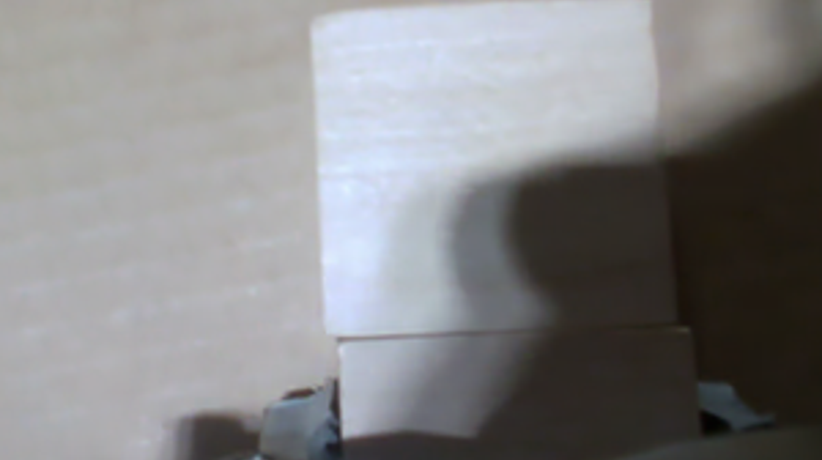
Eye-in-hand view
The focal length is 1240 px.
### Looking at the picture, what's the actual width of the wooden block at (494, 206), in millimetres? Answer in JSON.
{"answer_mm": 48}

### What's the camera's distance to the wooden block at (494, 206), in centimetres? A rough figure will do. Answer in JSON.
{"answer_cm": 18}

